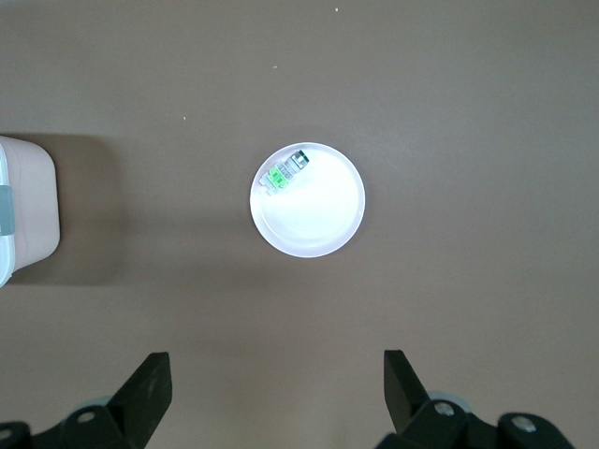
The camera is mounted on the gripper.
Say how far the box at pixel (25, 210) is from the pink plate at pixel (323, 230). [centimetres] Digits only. 44.0
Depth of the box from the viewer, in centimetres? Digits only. 51.3
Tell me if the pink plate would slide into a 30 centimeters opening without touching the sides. Yes
